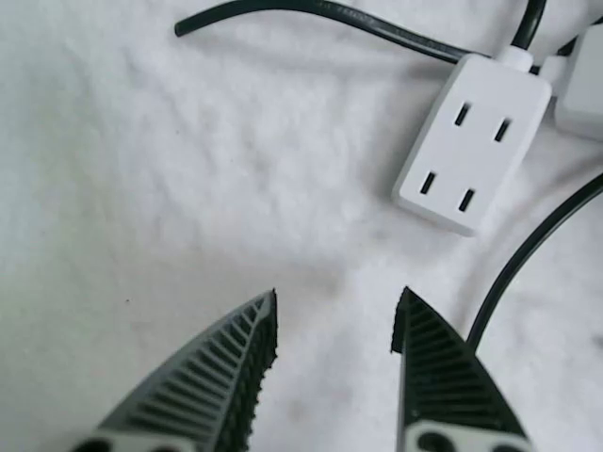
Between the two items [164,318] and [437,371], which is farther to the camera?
[164,318]

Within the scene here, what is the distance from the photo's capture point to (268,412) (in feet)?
0.507

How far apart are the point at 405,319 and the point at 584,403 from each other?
0.076m

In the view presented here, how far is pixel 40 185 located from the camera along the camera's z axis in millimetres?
166

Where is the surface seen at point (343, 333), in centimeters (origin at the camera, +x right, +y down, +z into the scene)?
(1.4, 3.8, 15.0)

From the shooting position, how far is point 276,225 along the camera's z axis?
15.3 centimetres

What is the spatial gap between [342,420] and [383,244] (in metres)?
0.064

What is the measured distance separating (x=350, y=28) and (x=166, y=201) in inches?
3.55

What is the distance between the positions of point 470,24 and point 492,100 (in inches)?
1.35

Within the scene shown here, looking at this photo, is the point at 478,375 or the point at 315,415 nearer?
the point at 478,375

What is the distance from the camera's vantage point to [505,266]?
138mm

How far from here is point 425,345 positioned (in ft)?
0.343

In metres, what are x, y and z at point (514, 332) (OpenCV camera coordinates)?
(0.070, 0.035, 0.141)

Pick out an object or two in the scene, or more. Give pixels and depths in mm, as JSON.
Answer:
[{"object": "white outlet block", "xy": [471, 150], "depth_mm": 126}]

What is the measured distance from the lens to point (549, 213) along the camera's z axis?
139mm

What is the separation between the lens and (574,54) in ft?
0.413

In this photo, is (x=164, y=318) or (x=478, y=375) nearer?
(x=478, y=375)

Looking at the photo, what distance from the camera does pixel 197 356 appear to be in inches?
3.72
